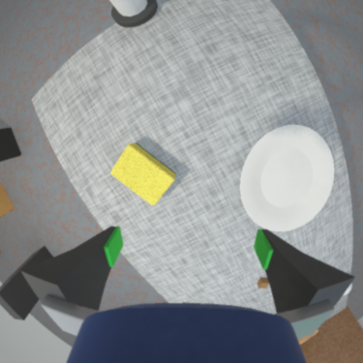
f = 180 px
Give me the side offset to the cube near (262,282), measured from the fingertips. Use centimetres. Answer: Should be 17.9 cm to the right.
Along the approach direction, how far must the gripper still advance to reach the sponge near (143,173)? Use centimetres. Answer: 19.8 cm from the fingertips.
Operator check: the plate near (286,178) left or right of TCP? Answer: It's right for the plate near (286,178).
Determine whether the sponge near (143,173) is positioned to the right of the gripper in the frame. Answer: No.
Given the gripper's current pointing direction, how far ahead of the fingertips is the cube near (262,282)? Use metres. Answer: It's 0.198 m.
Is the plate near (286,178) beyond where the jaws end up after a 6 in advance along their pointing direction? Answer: Yes.
